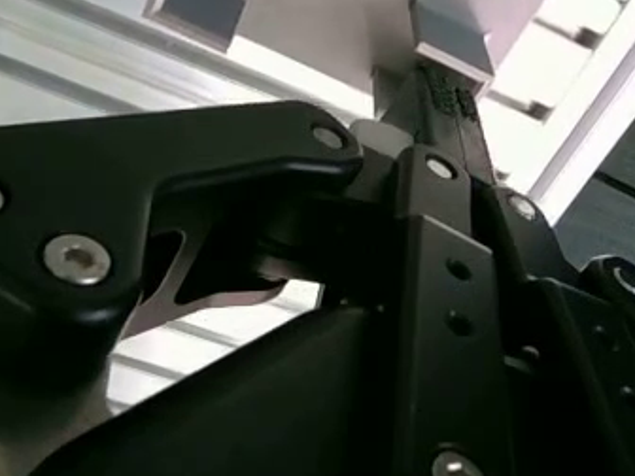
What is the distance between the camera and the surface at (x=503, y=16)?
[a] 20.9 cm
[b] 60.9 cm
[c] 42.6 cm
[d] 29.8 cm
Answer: [d]
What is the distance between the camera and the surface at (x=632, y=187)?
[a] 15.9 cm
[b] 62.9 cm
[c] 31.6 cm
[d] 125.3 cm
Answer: [d]
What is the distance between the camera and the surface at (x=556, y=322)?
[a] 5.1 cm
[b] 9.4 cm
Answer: [b]
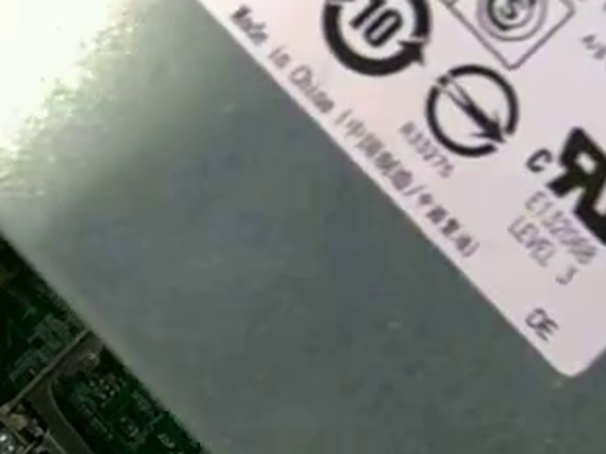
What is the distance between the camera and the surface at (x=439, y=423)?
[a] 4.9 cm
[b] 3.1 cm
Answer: [a]
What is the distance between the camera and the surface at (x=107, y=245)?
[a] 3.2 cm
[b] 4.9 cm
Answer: [b]
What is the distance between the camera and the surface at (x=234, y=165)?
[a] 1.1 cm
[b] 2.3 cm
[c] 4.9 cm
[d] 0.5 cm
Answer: [c]
